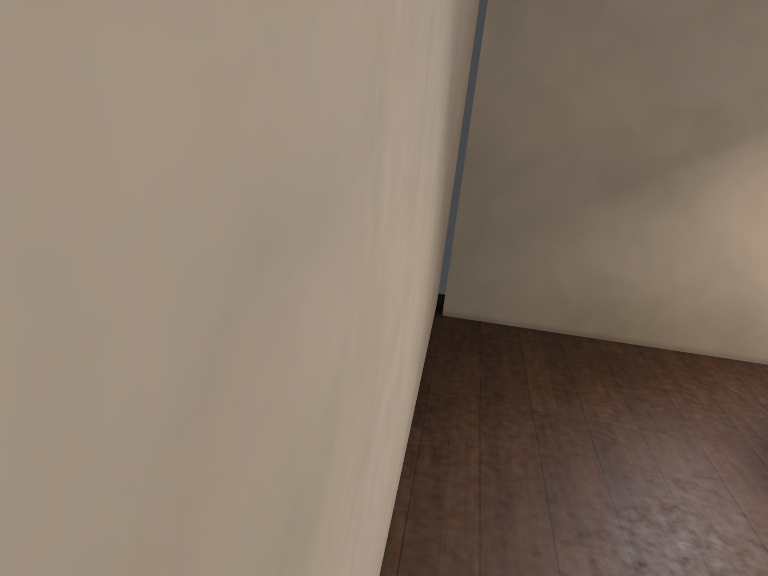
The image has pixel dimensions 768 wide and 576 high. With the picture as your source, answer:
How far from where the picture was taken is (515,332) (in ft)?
12.534

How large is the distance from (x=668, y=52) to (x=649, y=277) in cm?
125.9

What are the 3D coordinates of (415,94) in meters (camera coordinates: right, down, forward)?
(0.042, -0.257, 0.826)

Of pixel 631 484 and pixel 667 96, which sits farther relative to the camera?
pixel 667 96

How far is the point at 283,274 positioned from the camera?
0.315 metres

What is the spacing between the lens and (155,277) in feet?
0.591

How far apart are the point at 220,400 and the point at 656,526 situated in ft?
7.480

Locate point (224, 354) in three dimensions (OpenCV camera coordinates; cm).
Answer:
(-6.3, 2.6, 24.7)

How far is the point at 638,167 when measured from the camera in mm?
3549

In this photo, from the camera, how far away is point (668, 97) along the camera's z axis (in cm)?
342.3

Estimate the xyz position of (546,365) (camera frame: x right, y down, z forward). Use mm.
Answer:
(882, 421, 3383)

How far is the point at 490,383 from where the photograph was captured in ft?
10.139

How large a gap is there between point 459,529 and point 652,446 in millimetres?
1118

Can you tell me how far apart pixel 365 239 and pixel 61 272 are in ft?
1.452

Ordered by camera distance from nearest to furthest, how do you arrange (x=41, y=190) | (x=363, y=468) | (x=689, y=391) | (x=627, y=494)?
(x=41, y=190) < (x=363, y=468) < (x=627, y=494) < (x=689, y=391)

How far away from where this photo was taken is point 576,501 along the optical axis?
2.233 meters

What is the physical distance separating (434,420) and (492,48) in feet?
6.908

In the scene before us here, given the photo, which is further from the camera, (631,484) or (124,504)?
(631,484)

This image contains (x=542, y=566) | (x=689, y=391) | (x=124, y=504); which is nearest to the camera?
(x=124, y=504)

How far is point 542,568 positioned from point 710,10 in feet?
9.719

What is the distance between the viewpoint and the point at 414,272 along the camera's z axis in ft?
4.443

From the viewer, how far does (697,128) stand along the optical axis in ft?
11.306

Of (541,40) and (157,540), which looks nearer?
(157,540)
